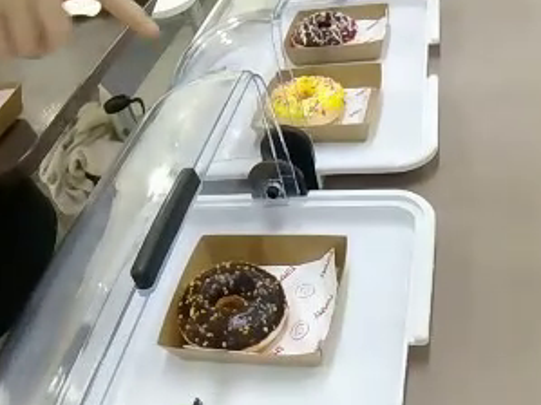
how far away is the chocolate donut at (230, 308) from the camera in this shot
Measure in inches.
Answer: Somewhere near 21.3 inches.
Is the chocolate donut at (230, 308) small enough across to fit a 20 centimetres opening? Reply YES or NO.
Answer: YES.
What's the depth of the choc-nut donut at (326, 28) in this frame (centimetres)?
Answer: Close to 89.5 centimetres.
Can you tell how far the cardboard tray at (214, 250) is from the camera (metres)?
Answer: Estimated at 0.606 metres.
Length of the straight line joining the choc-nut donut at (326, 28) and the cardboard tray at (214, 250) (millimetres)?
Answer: Around 425 millimetres.
